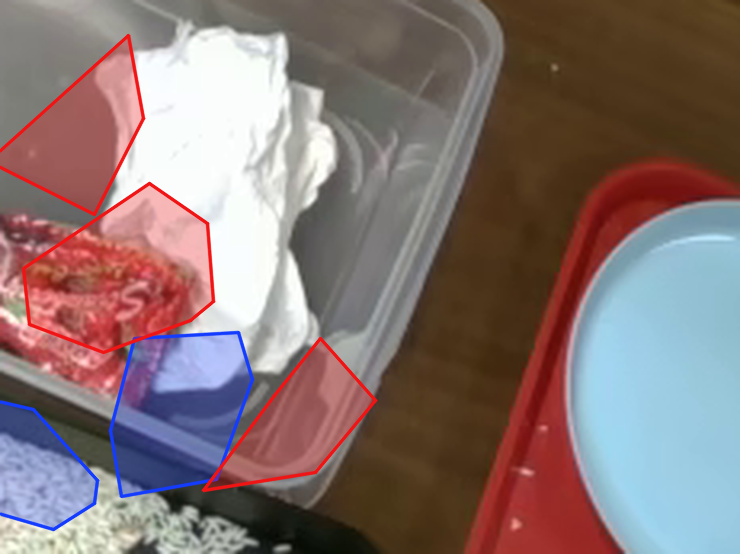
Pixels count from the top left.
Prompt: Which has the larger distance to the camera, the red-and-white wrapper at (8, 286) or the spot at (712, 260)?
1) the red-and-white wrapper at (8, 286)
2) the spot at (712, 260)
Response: 2) the spot at (712, 260)

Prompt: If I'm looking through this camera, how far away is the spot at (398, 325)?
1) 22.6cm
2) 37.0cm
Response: 2) 37.0cm

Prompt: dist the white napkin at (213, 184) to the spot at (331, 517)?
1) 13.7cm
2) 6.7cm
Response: 1) 13.7cm

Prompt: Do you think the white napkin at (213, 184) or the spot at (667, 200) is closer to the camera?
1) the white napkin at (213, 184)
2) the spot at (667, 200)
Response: 1) the white napkin at (213, 184)

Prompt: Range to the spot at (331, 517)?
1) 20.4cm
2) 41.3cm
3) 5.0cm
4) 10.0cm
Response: 2) 41.3cm

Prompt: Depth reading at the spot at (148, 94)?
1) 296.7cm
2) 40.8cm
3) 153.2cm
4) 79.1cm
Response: 2) 40.8cm

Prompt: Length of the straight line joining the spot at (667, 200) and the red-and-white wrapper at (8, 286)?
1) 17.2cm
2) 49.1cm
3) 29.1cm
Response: 3) 29.1cm

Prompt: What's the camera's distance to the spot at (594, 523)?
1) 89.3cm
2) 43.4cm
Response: 2) 43.4cm

